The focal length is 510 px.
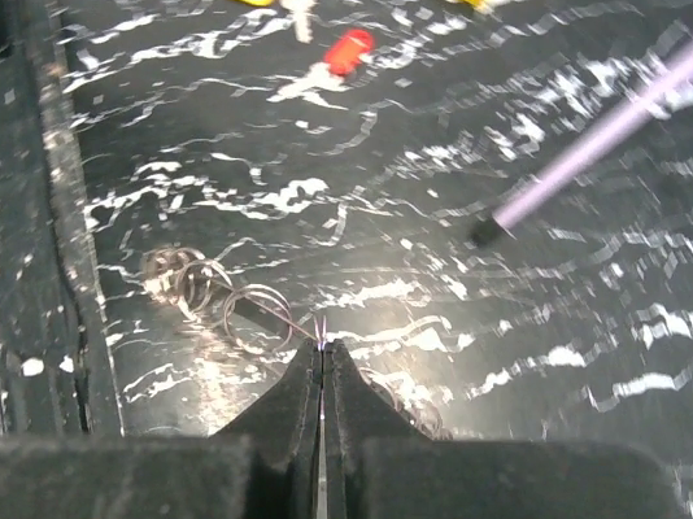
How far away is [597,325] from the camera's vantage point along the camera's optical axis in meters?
0.41

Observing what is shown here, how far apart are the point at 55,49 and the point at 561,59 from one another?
0.45 meters

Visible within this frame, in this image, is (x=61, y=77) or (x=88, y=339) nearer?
(x=88, y=339)

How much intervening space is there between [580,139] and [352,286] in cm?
23.3

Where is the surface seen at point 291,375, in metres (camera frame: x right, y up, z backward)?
(-0.012, -0.025, -0.110)

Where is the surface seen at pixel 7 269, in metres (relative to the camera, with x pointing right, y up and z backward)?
(-0.288, -0.008, -0.418)

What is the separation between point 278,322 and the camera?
0.41 m

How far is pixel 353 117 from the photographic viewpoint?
1.460 ft

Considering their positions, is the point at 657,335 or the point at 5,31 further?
the point at 5,31

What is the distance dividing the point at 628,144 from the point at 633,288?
124 mm

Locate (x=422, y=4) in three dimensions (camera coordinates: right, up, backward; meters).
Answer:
(0.068, 0.228, -0.467)

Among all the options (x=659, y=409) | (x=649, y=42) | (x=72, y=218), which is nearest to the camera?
(x=659, y=409)

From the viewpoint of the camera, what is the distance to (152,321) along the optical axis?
1.341ft

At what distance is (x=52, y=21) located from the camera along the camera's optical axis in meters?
0.46

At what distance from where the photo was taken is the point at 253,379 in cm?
40.1

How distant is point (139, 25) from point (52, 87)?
0.10 m

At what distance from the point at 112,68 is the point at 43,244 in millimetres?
167

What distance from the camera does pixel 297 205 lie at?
429mm

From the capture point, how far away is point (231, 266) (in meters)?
0.42

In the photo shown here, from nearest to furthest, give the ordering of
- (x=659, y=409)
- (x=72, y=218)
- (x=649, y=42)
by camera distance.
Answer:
(x=659, y=409)
(x=72, y=218)
(x=649, y=42)

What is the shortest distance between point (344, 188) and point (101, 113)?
224 millimetres

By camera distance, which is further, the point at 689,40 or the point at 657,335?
the point at 689,40

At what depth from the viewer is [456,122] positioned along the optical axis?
1.462ft
